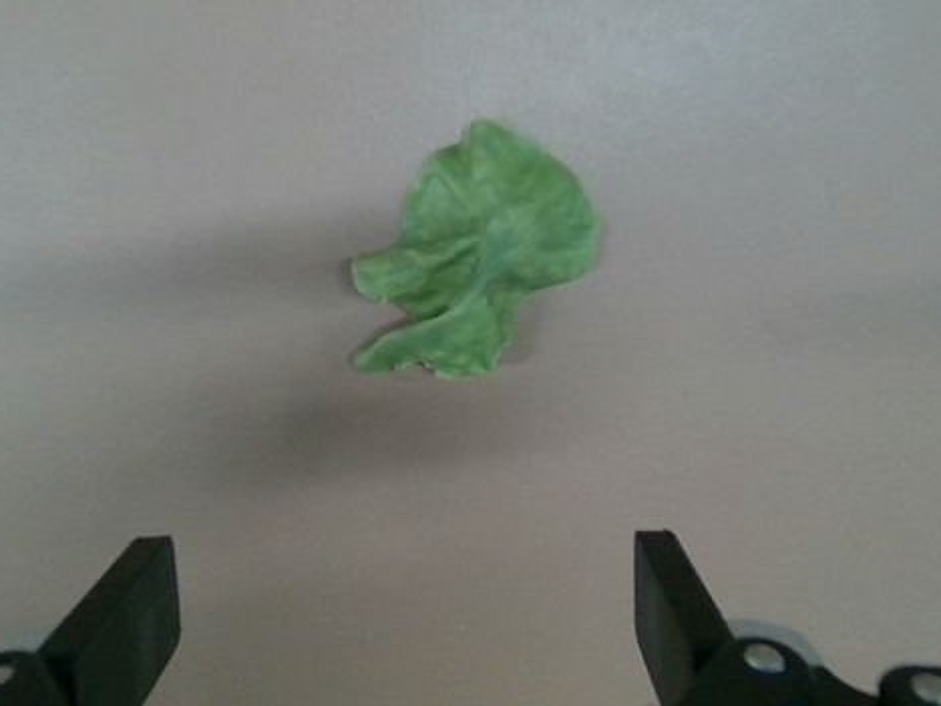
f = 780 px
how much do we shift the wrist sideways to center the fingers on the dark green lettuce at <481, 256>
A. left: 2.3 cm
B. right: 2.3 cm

B.

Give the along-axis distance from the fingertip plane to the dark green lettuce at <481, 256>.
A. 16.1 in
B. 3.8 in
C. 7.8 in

C.

